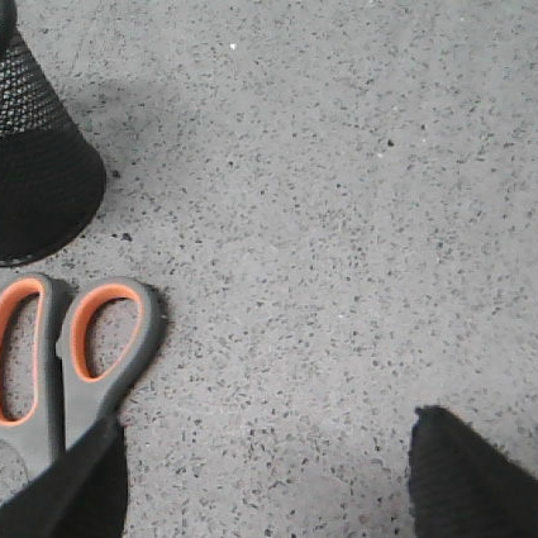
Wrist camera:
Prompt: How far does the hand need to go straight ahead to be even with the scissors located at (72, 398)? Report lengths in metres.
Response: 0.113 m

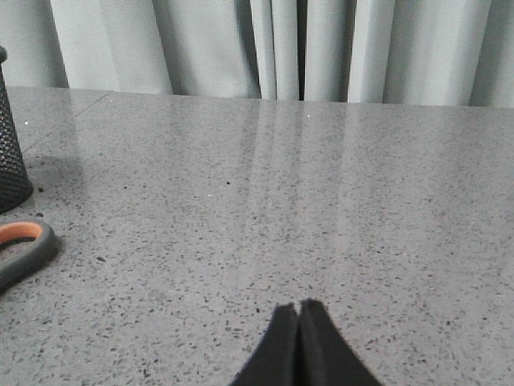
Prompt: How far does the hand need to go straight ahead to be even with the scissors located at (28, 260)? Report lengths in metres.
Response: 0.121 m

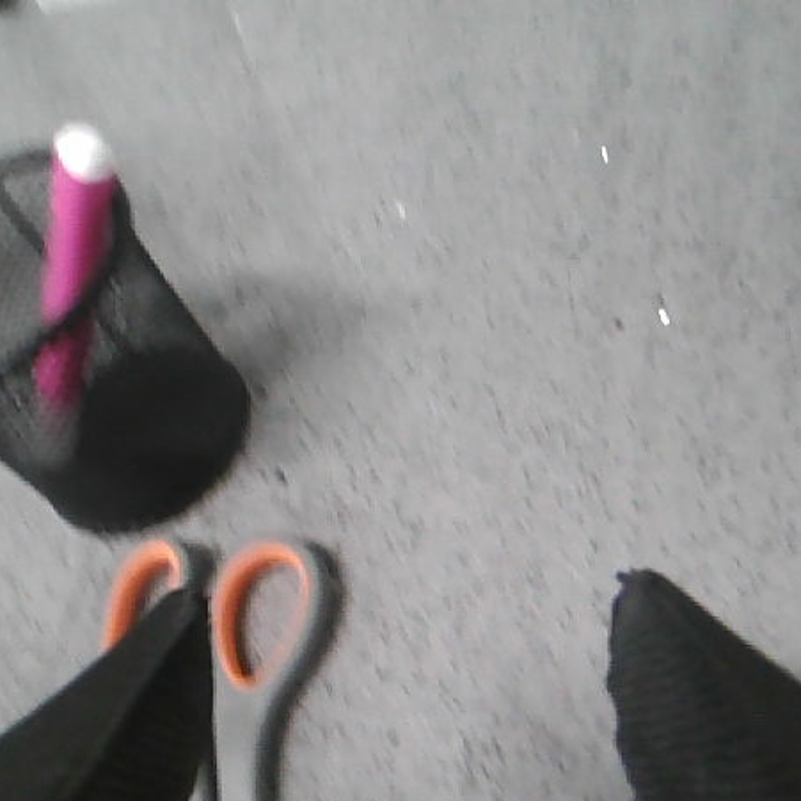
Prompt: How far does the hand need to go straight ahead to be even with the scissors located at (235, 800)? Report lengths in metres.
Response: 0.087 m

